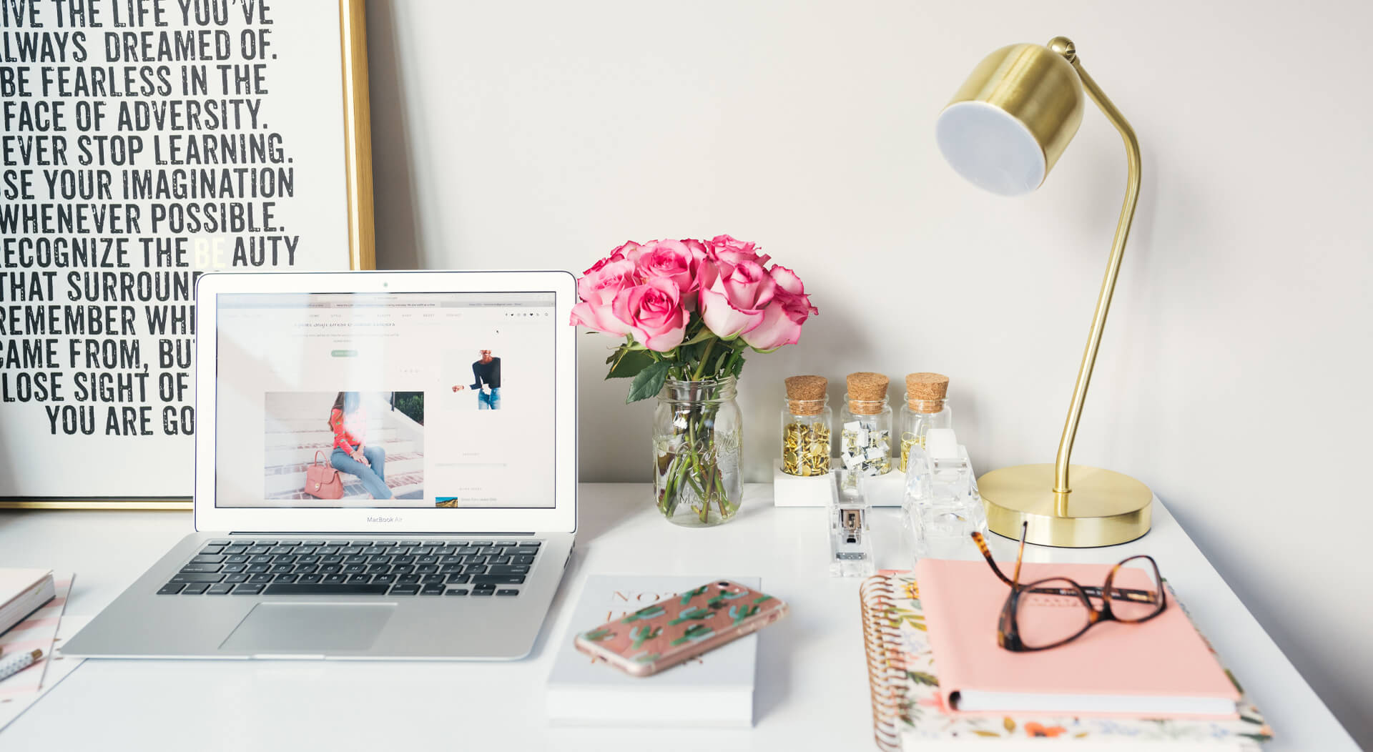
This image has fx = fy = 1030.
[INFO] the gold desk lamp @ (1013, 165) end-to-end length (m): 0.376
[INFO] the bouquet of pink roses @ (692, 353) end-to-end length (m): 0.231
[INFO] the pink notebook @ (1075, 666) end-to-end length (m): 0.183
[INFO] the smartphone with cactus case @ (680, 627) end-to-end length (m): 0.134
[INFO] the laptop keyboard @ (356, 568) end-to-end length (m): 0.286
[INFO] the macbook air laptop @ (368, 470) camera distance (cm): 85.9
